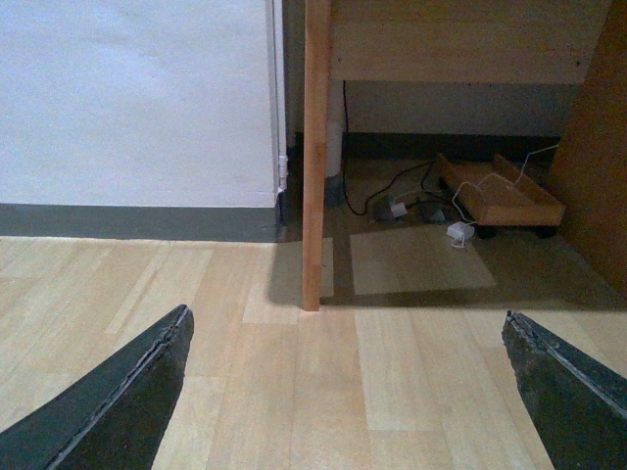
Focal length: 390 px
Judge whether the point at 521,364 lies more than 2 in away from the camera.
Yes.
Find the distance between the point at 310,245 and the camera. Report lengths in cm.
Roughly 74.7 cm.
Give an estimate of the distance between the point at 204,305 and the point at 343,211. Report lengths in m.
roughly 0.584 m
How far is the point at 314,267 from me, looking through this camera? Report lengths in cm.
The camera is 76.6 cm from the point at 314,267.
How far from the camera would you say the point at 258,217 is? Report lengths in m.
That's 0.926 m.
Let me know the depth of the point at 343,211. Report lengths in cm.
I'd estimate 129.8 cm.
